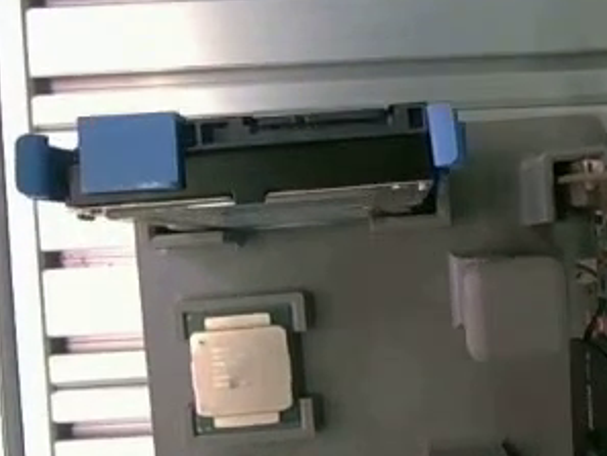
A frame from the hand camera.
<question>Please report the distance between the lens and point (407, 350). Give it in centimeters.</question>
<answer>The depth is 36.4 centimeters.</answer>
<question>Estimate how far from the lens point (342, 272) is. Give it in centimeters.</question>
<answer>Depth: 36.8 centimeters.</answer>
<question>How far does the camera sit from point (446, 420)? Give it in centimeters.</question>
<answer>36.0 centimeters.</answer>
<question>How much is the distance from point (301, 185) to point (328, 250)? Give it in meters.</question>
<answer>Roughly 0.149 meters.</answer>
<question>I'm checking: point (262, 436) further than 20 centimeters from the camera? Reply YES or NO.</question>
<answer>YES.</answer>
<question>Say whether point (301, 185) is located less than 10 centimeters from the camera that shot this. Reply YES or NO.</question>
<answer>NO.</answer>
